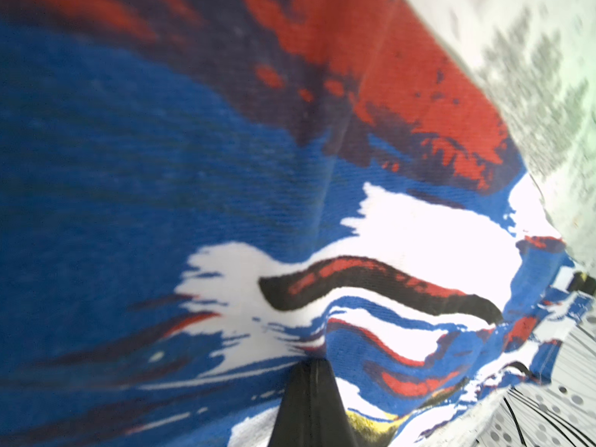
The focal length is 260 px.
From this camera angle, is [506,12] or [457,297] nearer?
[506,12]

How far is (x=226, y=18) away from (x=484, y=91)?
8.3 centimetres

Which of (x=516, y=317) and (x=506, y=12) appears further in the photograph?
(x=516, y=317)

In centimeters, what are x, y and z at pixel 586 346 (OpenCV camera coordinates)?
(47.1, 18.8, 40.3)

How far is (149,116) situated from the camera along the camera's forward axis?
4.5 cm

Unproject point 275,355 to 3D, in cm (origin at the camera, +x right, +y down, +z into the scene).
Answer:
(-0.7, 3.8, 7.9)

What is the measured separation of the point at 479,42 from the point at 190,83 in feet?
0.265

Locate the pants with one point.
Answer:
(174, 193)

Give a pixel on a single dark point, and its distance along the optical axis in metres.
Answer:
(311, 366), 0.087 metres

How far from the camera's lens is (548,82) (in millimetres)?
101

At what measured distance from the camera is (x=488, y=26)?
0.073 meters

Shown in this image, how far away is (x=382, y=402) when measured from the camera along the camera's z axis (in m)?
0.136

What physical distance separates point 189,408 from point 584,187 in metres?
0.274

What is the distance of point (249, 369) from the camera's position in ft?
0.251

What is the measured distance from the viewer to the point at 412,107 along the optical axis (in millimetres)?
69

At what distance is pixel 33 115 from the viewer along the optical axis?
0.039 metres

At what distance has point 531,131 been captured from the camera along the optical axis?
0.108 meters

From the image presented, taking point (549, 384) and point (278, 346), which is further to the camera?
point (549, 384)

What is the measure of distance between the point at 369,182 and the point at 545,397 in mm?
619
